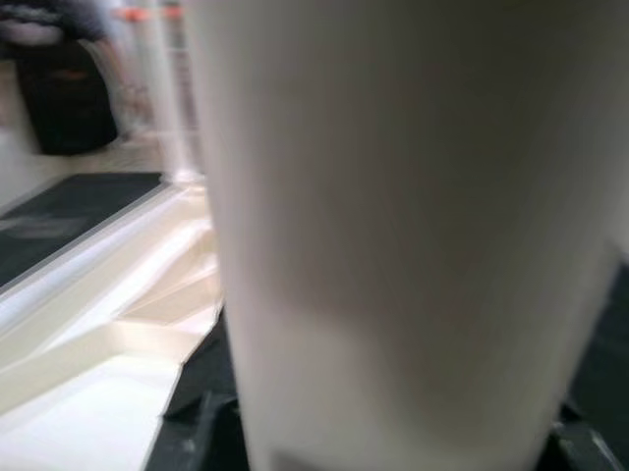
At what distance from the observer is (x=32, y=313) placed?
14.77 inches

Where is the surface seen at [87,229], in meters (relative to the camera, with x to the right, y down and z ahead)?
(-0.313, 0.000, 0.539)

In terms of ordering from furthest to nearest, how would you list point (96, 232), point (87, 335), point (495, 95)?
point (96, 232), point (87, 335), point (495, 95)

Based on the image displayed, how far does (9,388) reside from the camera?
284mm

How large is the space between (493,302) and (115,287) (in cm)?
42.1

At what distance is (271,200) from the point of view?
0.159ft

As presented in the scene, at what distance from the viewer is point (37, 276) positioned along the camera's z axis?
43.4 centimetres

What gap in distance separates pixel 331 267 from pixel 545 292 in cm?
2.7

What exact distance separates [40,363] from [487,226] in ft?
1.215

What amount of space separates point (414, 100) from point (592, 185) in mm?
23

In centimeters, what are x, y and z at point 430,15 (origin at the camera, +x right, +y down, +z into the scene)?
(1.1, -2.0, 3.8)

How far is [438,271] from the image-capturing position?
4.7 cm

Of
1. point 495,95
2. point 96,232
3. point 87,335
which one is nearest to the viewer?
point 495,95

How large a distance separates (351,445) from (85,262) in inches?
18.31

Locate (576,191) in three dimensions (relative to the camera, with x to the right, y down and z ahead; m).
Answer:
(0.029, -0.004, 0.044)

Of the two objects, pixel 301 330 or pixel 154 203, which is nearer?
pixel 301 330

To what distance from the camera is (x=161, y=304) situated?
1.197ft

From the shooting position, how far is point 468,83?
3.9 cm

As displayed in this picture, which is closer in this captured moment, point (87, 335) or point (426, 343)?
point (426, 343)

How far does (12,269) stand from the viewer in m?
0.450

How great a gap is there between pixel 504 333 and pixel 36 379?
1.165ft

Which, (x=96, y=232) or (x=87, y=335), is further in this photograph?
(x=96, y=232)

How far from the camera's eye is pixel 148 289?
1.280 feet
